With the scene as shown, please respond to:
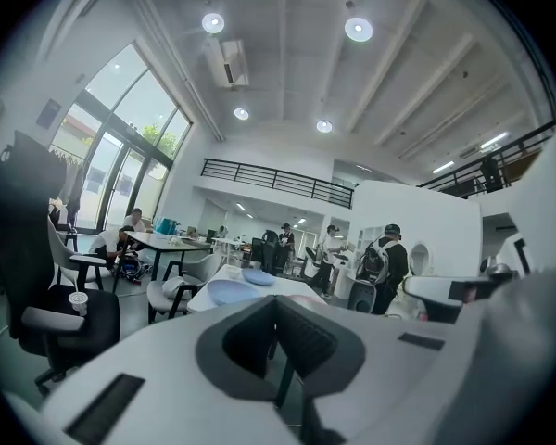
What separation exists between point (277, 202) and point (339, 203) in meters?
2.409

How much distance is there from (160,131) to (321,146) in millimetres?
5698

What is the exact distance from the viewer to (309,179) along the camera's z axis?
5.205m

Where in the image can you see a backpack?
[375, 263]

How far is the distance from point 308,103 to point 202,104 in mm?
3711

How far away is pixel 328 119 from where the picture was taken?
15.643ft

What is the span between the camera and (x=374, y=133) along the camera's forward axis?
4774 millimetres

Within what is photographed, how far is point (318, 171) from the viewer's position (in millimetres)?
5248

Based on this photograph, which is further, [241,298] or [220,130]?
[220,130]

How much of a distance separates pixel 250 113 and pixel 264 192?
358.9 centimetres

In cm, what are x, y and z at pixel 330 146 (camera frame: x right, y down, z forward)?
(217.0, -316.3, 521.9)

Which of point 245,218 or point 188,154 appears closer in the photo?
point 188,154

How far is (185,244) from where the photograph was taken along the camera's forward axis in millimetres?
1460

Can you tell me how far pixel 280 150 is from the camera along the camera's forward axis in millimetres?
5359

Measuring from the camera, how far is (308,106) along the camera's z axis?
14.392ft

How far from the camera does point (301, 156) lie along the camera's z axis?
532.5cm

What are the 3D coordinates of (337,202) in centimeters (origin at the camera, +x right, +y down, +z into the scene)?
(230.5, -77.6, 515.9)

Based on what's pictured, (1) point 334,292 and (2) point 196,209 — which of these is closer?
(1) point 334,292
